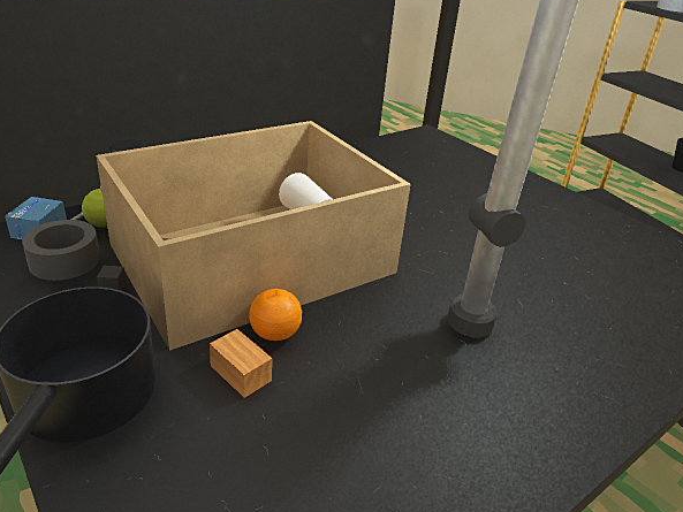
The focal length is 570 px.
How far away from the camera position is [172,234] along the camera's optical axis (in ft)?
3.345

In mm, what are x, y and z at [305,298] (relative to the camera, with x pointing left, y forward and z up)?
(55, 882, -66)

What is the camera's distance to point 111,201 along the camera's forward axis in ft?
2.872

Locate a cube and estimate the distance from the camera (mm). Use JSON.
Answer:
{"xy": [112, 277], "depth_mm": 853}

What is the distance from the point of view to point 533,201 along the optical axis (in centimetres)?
124.8

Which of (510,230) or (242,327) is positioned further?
(242,327)

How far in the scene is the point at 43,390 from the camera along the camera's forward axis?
0.583 metres

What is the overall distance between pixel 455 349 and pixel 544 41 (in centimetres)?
42.8

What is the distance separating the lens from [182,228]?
3.390ft

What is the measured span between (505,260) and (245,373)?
0.552 metres

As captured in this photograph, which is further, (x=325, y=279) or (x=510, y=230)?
(x=325, y=279)

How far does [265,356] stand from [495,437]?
30.1cm

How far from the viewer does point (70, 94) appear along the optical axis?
1175mm

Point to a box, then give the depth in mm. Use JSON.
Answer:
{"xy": [33, 215], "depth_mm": 956}

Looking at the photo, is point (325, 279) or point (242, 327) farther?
point (325, 279)

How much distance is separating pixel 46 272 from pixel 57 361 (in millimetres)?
199

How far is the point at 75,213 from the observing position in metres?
1.059

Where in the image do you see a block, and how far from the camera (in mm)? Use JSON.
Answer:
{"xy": [241, 363], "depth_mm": 715}

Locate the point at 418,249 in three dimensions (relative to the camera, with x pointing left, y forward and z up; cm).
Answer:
(-14.2, 104.9, 1.3)

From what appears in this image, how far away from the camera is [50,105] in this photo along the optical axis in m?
1.159
